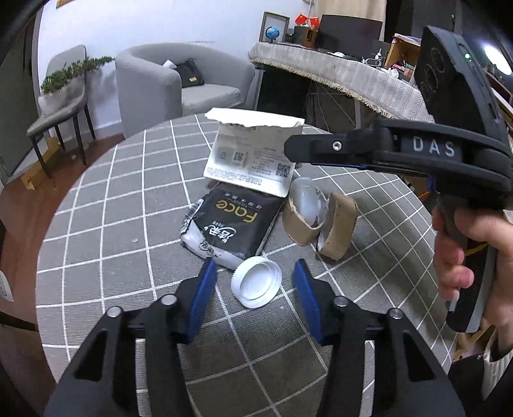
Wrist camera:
- the white plastic lid @ 257,278 physical width (cm): 3.0
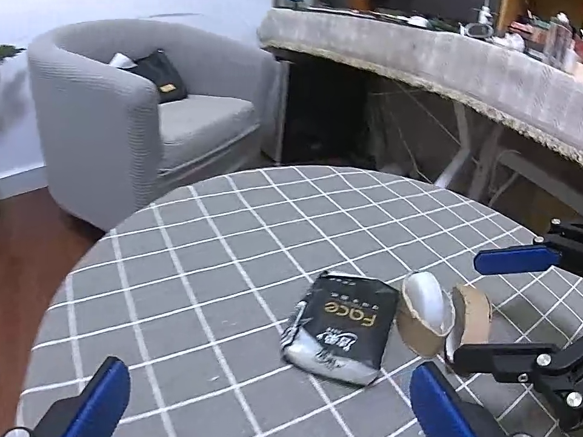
- the black packet @ 336,333 physical width (cm): 5.6
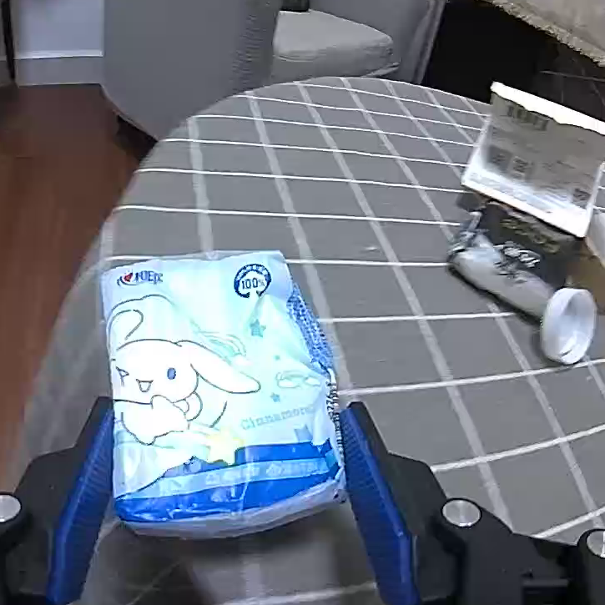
- the blue-and-white tissue pack @ 221,366 physical width (cm): 5.4
